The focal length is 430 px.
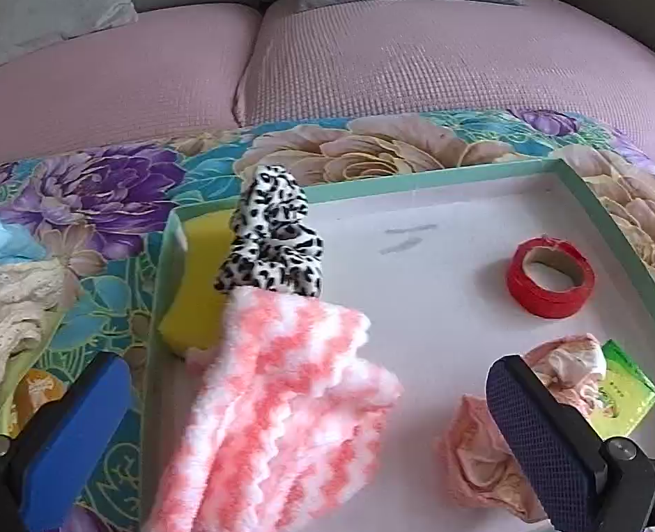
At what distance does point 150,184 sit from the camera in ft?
1.104

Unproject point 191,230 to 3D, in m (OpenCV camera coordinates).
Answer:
(-0.085, -0.021, 0.257)

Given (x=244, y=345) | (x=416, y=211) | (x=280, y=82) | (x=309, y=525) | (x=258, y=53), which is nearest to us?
(x=244, y=345)

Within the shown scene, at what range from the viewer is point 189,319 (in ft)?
0.709

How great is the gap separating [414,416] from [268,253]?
0.110 m

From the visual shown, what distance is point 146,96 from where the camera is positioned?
1.512 feet

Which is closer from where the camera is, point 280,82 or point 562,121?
point 562,121

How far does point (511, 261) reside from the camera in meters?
0.248

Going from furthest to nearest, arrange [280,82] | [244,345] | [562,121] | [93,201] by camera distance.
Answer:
[280,82]
[562,121]
[93,201]
[244,345]

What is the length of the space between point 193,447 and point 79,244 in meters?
0.223

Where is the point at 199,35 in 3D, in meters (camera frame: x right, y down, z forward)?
(-0.205, -0.371, 0.597)

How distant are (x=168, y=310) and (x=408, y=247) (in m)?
0.155

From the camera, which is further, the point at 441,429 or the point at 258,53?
the point at 258,53

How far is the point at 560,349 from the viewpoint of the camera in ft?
0.589

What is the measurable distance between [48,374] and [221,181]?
0.199m

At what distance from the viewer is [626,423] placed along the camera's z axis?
0.541 ft

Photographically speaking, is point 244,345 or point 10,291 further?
point 10,291

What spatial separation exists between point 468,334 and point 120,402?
0.189m

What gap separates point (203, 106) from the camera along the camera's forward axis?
1.524 ft

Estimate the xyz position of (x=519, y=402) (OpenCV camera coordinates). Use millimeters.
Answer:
(46, 33, 92)

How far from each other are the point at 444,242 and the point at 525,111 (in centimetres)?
23.2

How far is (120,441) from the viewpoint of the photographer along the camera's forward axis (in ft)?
0.665

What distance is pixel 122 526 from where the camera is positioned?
173mm
